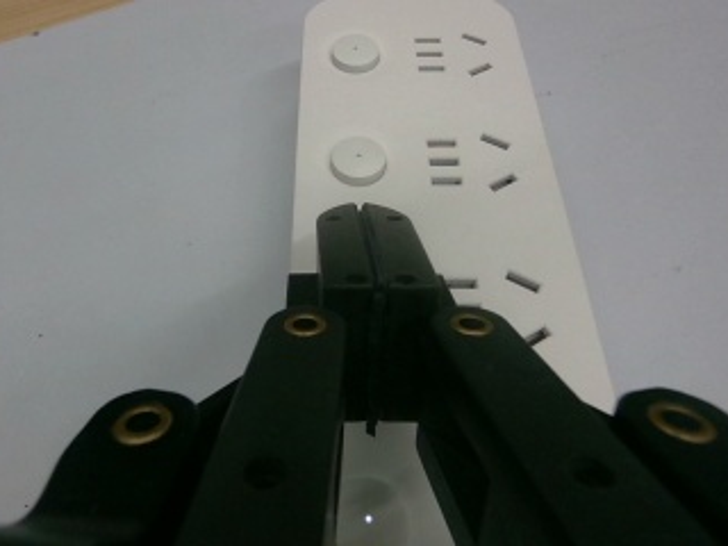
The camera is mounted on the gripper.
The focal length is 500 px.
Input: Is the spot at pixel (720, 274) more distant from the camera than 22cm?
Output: nope
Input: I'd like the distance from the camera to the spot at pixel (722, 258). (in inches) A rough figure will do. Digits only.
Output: 6
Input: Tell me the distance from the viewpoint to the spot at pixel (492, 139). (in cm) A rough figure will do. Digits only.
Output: 14
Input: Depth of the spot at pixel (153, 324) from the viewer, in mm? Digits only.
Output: 139
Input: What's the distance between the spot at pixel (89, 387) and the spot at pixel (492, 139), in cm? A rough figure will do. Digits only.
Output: 13
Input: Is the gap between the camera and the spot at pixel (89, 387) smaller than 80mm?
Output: nope
